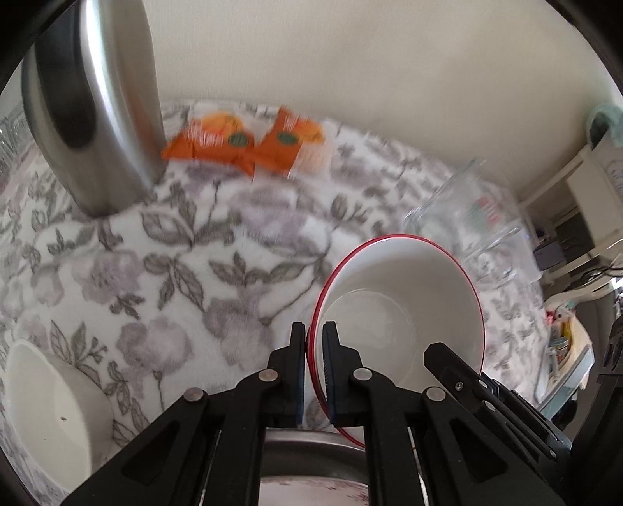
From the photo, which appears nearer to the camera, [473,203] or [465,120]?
[473,203]

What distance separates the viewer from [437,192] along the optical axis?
198 mm

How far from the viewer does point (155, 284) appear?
163 mm

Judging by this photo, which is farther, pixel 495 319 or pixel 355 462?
pixel 495 319

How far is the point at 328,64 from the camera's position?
0.787 feet

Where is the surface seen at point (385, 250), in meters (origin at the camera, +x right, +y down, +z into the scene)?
(0.043, -0.010, 0.133)

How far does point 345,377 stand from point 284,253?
13.8cm

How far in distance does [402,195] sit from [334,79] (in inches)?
7.72

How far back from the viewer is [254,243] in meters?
0.196

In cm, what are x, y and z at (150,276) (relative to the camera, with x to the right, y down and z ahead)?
(-13.0, 0.7, 16.3)

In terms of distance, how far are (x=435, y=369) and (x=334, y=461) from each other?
3.30 inches

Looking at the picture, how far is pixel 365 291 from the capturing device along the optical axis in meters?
0.165

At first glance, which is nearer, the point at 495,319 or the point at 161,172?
the point at 161,172

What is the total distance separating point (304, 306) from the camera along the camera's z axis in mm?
192

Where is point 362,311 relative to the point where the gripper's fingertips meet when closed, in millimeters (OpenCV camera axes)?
(36, -5, 31)

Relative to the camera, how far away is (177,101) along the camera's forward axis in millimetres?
249

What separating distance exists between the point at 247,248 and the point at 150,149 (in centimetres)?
13.4

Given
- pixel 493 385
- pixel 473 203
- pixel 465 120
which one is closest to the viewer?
pixel 493 385

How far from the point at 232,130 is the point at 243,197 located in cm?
7.1

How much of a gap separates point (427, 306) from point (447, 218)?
0.089 meters

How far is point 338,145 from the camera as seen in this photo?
276 millimetres

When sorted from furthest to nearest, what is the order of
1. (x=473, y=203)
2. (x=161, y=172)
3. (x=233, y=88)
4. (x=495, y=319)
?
(x=233, y=88), (x=495, y=319), (x=161, y=172), (x=473, y=203)

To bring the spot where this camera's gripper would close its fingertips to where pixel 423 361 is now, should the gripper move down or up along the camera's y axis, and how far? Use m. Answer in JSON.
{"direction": "down", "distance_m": 0.031}

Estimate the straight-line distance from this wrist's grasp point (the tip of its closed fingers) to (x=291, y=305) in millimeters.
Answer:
62

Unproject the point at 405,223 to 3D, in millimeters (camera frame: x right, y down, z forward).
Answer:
(106, -50, 248)

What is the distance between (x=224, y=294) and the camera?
17.8 cm

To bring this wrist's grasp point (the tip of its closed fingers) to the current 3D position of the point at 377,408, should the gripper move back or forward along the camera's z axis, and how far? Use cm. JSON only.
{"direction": "back", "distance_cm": 6.9}
